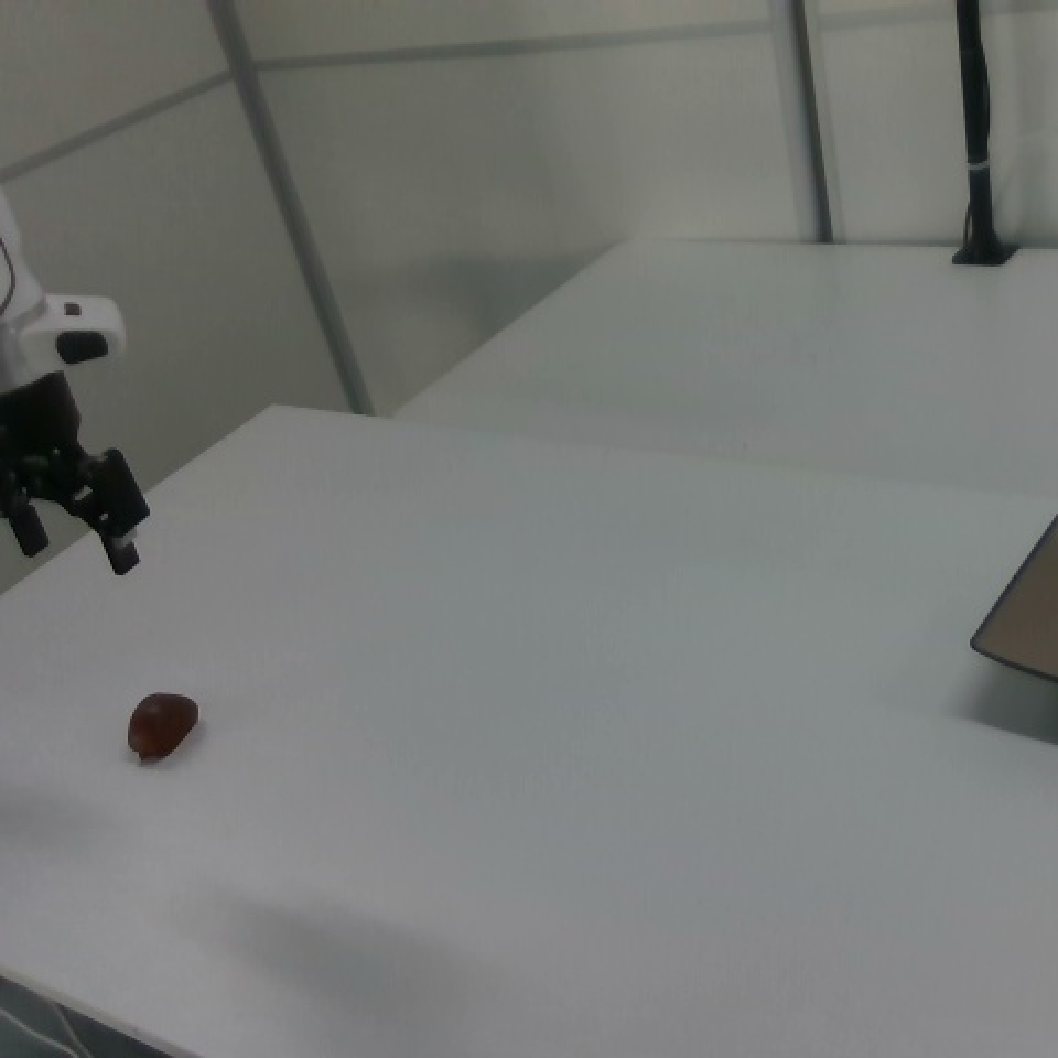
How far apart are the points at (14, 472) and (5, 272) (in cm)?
18.6
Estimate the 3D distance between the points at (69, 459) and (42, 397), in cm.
5.1
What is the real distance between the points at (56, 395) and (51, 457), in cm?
4.8
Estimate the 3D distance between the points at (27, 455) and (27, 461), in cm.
3.5
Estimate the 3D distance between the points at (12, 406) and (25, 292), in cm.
8.2
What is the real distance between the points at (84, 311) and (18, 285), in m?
0.050
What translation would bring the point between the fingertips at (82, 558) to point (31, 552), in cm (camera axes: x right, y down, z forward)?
-4.4, -0.5, 0.7
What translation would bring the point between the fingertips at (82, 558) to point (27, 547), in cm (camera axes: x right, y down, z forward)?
-4.5, -0.9, 0.2
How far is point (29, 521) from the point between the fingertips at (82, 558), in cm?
5.2
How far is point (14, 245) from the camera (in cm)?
91.0
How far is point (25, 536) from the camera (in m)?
1.058
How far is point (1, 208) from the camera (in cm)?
89.7
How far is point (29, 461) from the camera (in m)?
0.994
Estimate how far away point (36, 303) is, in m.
0.932
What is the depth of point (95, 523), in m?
1.005
